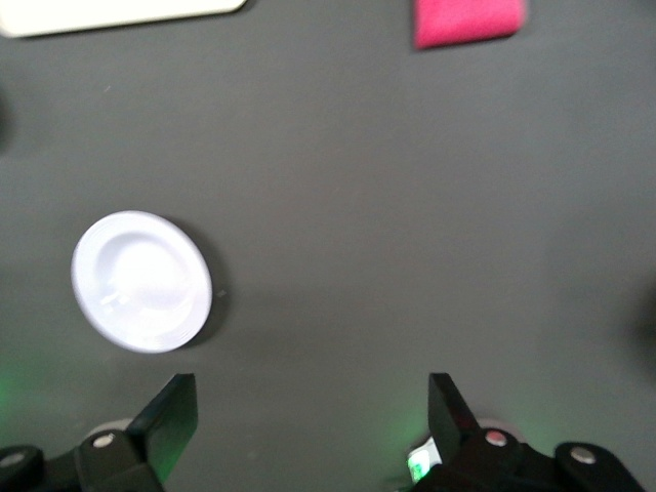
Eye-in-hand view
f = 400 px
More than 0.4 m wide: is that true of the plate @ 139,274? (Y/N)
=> N
